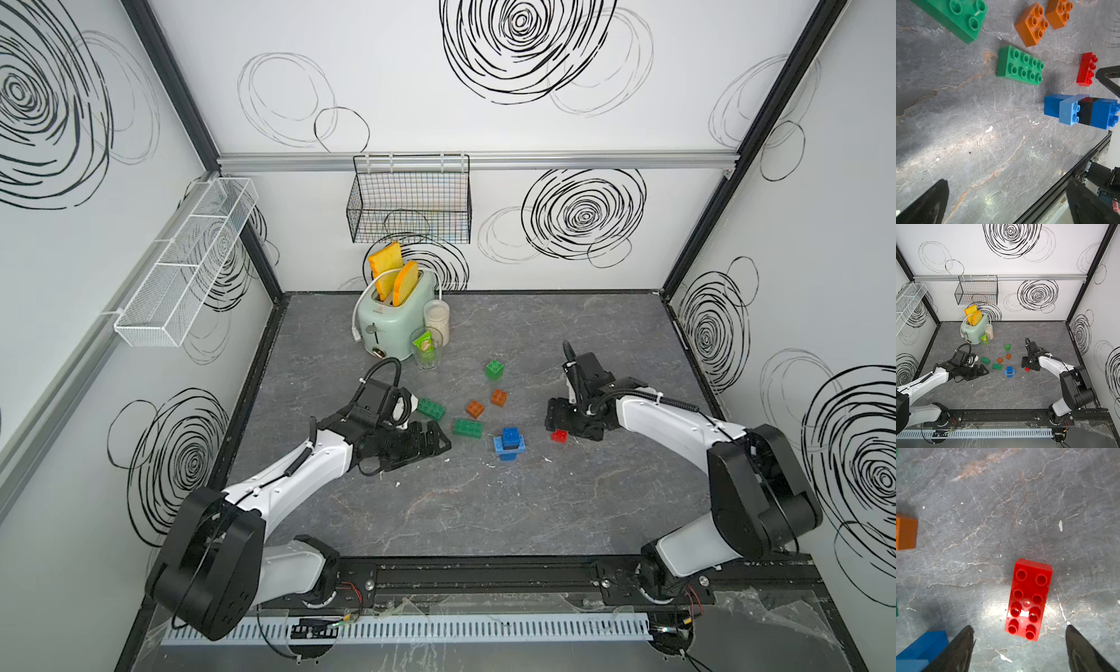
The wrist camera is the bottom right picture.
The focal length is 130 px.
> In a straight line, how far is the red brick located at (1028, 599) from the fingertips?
2.3 centimeters
